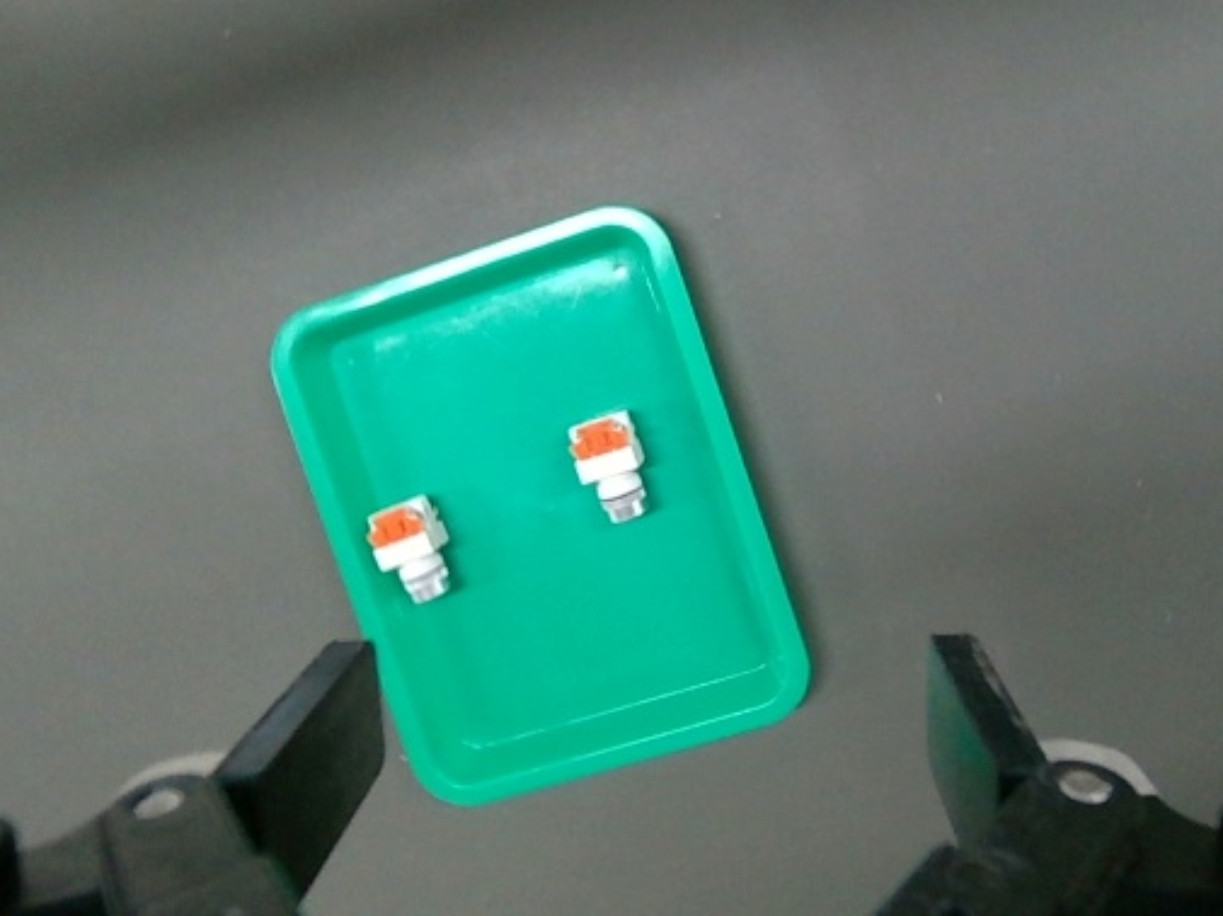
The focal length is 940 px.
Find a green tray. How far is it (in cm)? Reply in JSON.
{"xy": [589, 648], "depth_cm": 60.8}
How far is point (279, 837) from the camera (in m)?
0.117
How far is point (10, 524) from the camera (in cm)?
63.8
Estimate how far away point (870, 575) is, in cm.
59.1
